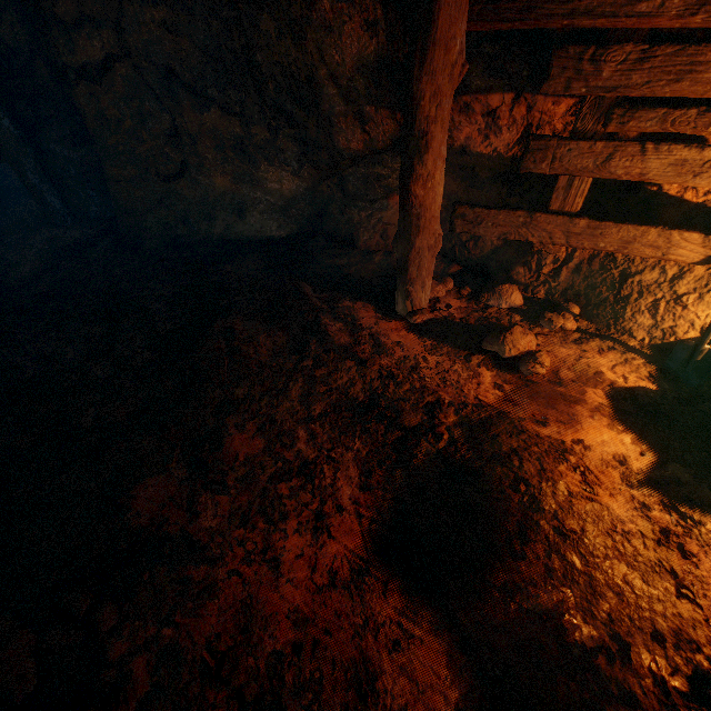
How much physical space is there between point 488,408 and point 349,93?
9.85ft

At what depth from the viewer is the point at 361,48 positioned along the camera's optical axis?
2879mm

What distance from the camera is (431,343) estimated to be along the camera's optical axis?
3.40 metres

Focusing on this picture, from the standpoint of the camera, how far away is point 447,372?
3152 mm

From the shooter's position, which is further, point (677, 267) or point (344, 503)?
point (677, 267)

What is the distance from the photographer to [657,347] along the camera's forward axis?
10.1 ft

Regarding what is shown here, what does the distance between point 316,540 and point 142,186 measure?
4590 mm

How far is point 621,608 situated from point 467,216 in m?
2.79

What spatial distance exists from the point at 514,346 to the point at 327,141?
2787mm

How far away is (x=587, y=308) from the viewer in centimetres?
343

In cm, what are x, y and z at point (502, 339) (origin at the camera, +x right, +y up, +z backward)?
(129, 14, -311)

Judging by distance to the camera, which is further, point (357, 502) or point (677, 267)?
point (677, 267)

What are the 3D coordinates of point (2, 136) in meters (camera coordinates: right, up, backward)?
(-4.25, 2.64, -4.29)

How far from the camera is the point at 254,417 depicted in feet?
9.22

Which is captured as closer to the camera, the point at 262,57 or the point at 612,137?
the point at 612,137

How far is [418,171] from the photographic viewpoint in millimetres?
2670

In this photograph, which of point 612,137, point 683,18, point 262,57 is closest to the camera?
point 683,18

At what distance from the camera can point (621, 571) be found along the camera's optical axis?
1880 mm

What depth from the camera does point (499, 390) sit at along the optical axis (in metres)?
2.99

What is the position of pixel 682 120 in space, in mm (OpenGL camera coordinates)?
(2035, 1461, -2211)

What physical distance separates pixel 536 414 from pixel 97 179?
6390mm

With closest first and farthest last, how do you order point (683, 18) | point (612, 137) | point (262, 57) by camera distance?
point (683, 18)
point (612, 137)
point (262, 57)

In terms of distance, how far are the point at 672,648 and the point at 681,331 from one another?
238 cm
